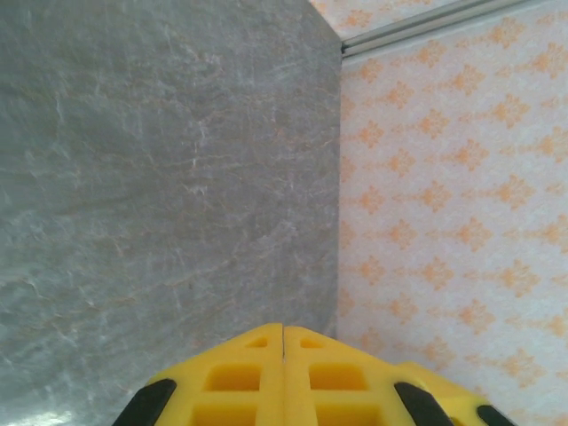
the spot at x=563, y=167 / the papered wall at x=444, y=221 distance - 19 cm
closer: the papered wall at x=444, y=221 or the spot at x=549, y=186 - the spot at x=549, y=186
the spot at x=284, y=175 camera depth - 52 cm
